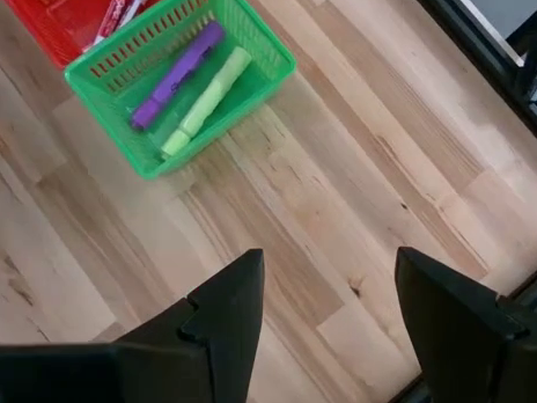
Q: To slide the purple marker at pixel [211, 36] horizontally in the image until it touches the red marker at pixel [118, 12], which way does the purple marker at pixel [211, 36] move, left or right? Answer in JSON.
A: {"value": "left"}
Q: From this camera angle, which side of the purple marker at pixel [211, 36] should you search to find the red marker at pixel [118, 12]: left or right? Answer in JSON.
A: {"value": "left"}
